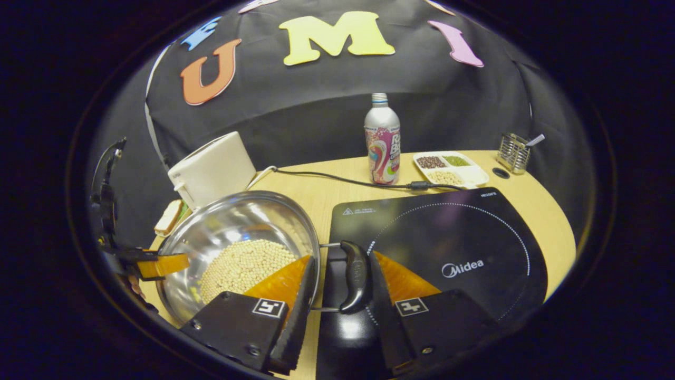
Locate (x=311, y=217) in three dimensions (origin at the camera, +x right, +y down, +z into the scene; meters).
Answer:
(-0.048, 0.047, 0.291)

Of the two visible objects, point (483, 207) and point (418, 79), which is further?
point (418, 79)

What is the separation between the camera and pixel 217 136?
49.6 cm

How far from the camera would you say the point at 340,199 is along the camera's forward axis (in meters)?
0.320

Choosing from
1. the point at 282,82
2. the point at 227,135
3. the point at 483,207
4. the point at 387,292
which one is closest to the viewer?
the point at 387,292

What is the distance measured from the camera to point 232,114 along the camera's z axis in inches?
17.90

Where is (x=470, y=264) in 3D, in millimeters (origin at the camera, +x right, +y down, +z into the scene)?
(136, 83, 120)

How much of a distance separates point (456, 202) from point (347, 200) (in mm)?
191

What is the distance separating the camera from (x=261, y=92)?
0.423 metres

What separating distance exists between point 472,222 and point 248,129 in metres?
0.669

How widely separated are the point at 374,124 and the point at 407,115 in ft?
1.018

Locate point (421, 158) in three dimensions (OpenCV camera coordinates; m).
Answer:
(0.206, -0.102, 0.383)

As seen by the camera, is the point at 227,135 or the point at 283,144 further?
the point at 283,144

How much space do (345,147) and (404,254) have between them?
0.475m

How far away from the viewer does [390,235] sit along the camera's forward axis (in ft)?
0.589

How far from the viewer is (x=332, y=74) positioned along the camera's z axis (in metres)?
0.401

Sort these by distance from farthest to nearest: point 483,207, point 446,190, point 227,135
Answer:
point 227,135 > point 446,190 > point 483,207

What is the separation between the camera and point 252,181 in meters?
0.442

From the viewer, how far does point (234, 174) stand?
0.375 metres

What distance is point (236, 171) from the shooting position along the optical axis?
1.262 ft

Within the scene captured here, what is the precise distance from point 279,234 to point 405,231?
16.6 centimetres

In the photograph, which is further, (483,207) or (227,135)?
(227,135)

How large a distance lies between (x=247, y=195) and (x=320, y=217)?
13.0cm
